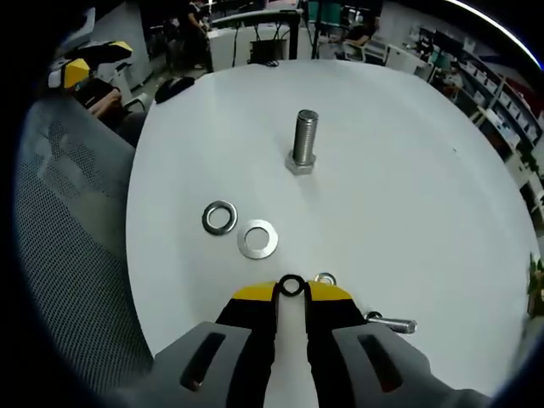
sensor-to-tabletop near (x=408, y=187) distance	19.0 cm
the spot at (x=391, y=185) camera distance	18.9 cm
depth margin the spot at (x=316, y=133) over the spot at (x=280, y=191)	4.9 cm
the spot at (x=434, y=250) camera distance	14.8 cm
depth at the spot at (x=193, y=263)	14.1 cm
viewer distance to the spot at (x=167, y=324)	10.9 cm
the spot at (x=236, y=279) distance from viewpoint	13.6 cm
